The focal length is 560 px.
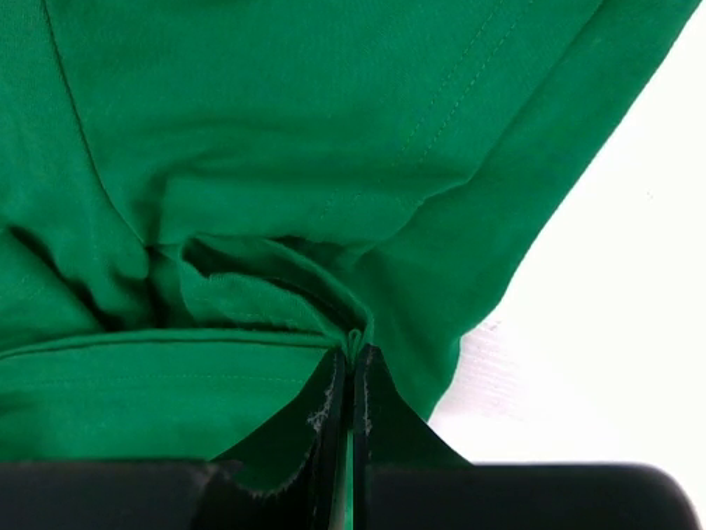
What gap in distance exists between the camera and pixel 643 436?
21.0 cm

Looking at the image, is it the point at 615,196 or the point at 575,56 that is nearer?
the point at 575,56

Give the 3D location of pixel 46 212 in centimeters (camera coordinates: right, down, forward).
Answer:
(-8.8, -1.5, 16.2)

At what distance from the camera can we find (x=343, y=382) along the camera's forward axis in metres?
0.117

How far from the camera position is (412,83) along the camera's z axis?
14.4 cm

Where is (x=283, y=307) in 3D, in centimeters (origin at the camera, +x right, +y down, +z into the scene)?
(-2.1, 1.3, 16.9)

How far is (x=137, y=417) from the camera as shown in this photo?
0.191 meters

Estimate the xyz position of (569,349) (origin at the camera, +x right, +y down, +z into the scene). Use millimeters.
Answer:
(78, 30, 194)

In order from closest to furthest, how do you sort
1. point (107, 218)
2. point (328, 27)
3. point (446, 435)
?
point (328, 27)
point (107, 218)
point (446, 435)

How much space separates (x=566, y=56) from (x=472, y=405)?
0.130 meters

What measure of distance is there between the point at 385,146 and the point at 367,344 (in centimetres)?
5.5

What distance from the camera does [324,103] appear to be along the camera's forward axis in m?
0.147

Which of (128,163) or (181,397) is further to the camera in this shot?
(181,397)

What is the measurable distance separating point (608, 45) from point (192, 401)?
6.38 inches

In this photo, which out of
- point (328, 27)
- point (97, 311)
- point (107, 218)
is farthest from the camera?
point (97, 311)

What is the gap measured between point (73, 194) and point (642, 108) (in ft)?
0.527

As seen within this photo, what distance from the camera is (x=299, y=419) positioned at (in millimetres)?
94

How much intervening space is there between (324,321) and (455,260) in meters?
0.045

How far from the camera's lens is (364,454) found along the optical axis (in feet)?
0.259

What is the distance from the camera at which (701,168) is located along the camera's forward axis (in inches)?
6.25

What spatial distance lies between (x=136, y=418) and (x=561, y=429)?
0.521 feet

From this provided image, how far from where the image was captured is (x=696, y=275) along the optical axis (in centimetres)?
17.5

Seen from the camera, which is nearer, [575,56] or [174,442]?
[575,56]
